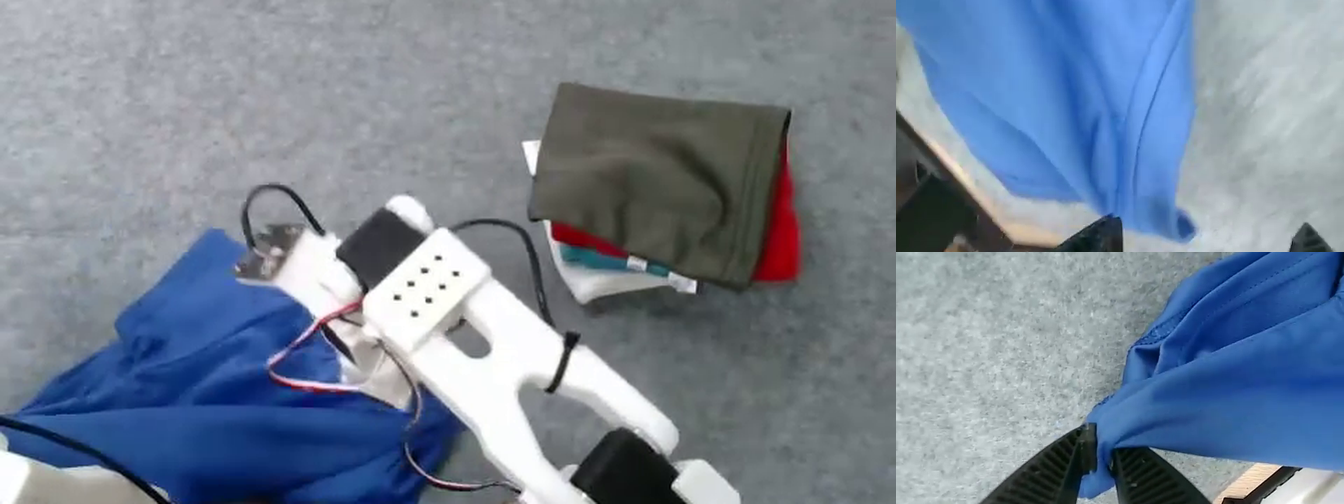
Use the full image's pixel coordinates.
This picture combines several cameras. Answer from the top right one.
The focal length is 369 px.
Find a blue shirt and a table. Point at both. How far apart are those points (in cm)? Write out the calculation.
Blue shirt: at (1067, 84), depth: about 17.4 cm
Table: at (1279, 109), depth: about 17.9 cm
Offset across the image: about 10.1 cm
Depth offset = 17.9 - 17.4 = 0.5 cm
Straight-line distance = sqrt(offset across the image^2 + depth offset^2) = sqrt(10.1^2 + 0.5^2) = 10.1 cm
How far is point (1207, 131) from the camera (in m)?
0.19
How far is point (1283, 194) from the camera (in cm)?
20.7
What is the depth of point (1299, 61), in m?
0.16
